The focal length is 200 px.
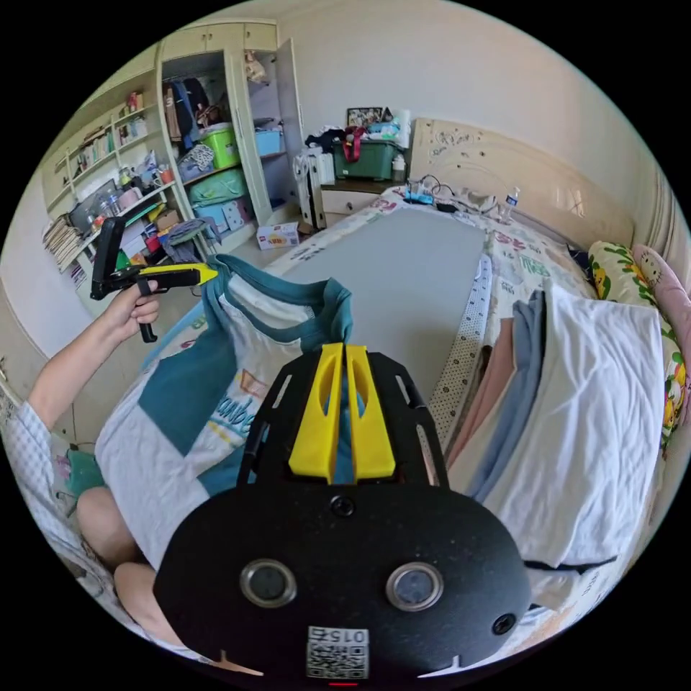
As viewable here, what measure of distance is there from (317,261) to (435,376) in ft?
1.86

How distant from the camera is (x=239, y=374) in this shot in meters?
0.41

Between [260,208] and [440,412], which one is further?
[260,208]

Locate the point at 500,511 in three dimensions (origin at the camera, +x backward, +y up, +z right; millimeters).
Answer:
(-163, -194, 190)

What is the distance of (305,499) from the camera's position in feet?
0.15

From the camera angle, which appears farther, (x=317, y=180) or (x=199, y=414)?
(x=317, y=180)

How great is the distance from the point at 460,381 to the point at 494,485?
238 mm

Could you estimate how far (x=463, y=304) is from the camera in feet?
1.77

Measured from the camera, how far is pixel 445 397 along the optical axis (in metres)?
0.38

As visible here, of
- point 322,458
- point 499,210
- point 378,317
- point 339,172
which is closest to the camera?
point 322,458

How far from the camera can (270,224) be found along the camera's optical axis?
2.28 m

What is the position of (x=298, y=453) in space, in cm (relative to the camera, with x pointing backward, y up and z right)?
(-6.4, -3.4, -1.7)

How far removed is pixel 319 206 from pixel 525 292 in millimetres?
2082

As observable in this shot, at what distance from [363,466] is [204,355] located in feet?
1.71

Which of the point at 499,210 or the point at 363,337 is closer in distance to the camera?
the point at 363,337

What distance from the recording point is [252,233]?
7.482 feet

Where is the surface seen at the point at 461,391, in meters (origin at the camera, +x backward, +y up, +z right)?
(-0.386, -0.076, 0.240)

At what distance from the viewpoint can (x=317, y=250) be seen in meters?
0.77

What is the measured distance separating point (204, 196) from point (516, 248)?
9.631 feet

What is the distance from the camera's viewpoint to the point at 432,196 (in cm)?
119.2

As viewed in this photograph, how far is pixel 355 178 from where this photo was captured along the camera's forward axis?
1.60m

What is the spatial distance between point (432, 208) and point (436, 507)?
1.65 m

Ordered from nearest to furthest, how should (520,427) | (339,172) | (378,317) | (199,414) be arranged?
(520,427) < (199,414) < (378,317) < (339,172)
